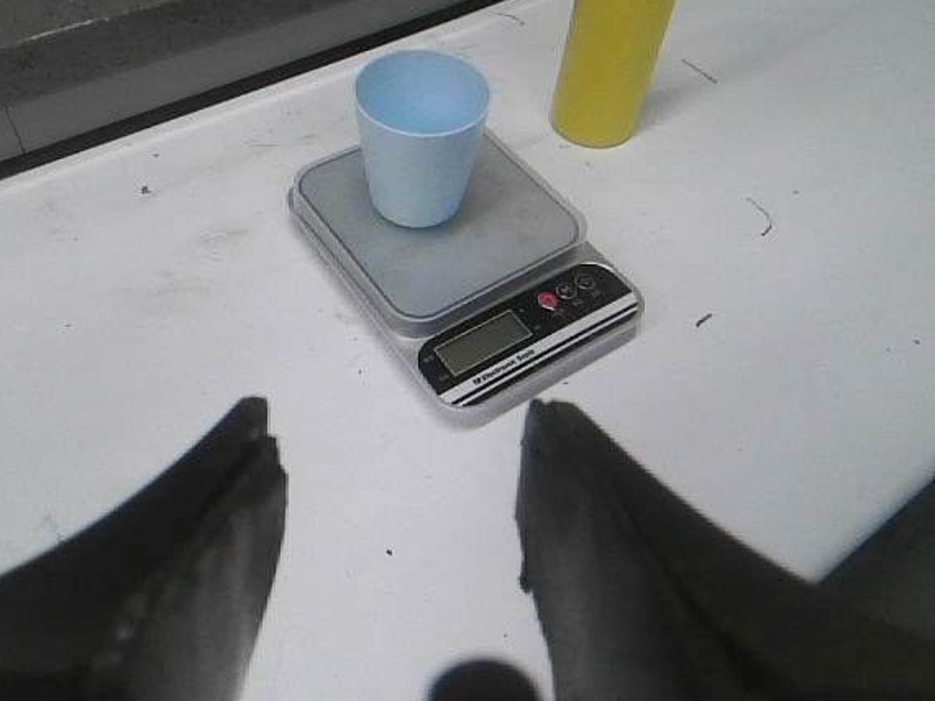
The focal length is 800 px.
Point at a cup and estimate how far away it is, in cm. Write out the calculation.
Pixel: (422, 100)
Edges: (422, 50), (422, 227)
Size in the image = 227 − 50 = 177 px
Physical size ≈ 10.1 cm
Distance from the camera = focal length × physical size / size in the image = 800 × 10.1 / 177 = 45.6 cm
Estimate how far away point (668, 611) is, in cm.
7.4
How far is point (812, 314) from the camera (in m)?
0.496
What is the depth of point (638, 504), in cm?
8.8
